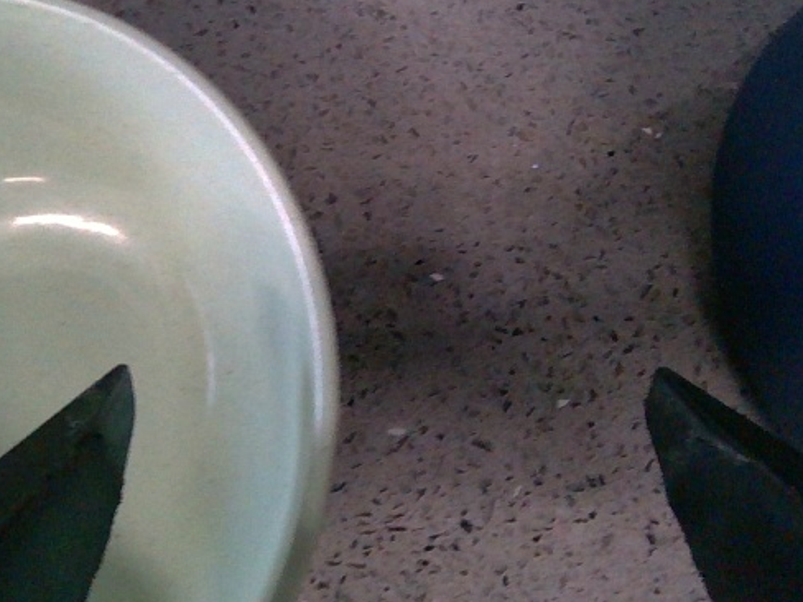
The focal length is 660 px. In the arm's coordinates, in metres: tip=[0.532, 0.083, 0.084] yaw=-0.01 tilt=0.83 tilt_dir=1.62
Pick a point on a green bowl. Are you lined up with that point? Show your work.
Green bowl: pixel (35, 204)
Going straight down, the gripper lands at: (371, 399)
Error right in the image ~ -0.073 m
Error up in the image ~ 0.040 m
Image right, in the arm's axes = (cos(yaw), sin(yaw)) = (cos(-0.01), sin(-0.01)) = (1.000, -0.010)
Image up, in the arm's axes = (-sin(yaw), cos(yaw)) = (0.010, 1.000)
Move = error right * image right + error up * image up = -0.073 * (1.000, -0.010) + 0.040 * (0.010, 1.000) = (-0.073, 0.041) m
New position = tip + move = (0.532, 0.083) + (-0.073, 0.041) = (0.459, 0.124) m
Distance to move = sqrt((-0.073)**2 + 0.041**2) = 0.084 m
Lined up (within 0.02 m)? 0.084 >= 0.02, so no
